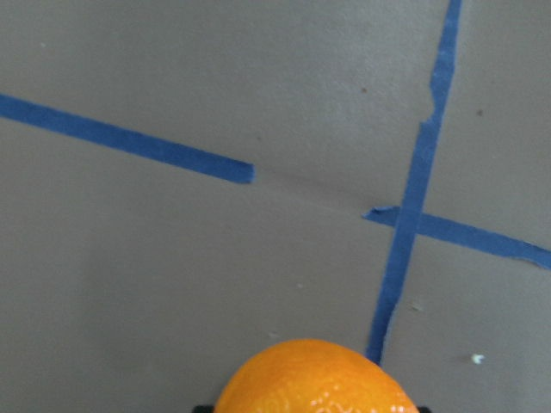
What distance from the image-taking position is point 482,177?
0.184 metres

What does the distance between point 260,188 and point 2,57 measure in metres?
0.129

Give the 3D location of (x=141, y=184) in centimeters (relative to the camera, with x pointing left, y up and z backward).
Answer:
(5.9, 0.9, -17.5)

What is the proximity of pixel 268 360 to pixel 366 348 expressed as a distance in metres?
0.050

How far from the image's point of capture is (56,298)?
0.558ft

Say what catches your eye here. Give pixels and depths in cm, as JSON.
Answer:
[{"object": "orange", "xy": [315, 380], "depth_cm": 13.6}]

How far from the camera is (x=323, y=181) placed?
0.180 metres

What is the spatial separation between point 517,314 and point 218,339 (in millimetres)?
136

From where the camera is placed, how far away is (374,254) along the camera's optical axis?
0.179 metres

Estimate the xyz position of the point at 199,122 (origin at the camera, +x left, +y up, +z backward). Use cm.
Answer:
(3.5, 3.7, -17.8)

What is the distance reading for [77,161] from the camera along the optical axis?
0.572 ft

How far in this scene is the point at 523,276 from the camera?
0.182 metres

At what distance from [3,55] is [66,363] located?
13.8 cm

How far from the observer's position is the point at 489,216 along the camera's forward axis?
0.600 feet

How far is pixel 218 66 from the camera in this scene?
0.181m
